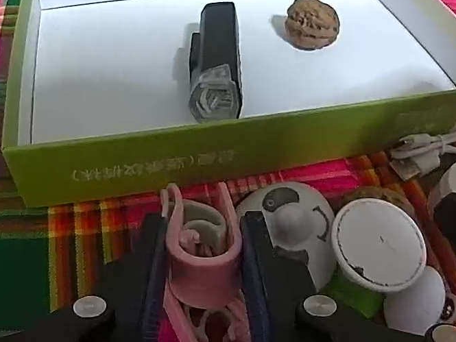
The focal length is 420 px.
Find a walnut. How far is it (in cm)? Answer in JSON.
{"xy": [311, 21], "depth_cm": 21.8}
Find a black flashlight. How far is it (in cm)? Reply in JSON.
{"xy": [219, 55], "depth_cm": 18.2}
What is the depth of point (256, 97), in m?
0.205
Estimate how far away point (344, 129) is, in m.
0.163
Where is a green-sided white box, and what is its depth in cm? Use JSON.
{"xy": [236, 163], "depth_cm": 16.1}
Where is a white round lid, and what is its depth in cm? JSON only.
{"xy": [379, 245], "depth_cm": 11.9}
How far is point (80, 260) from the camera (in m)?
0.142
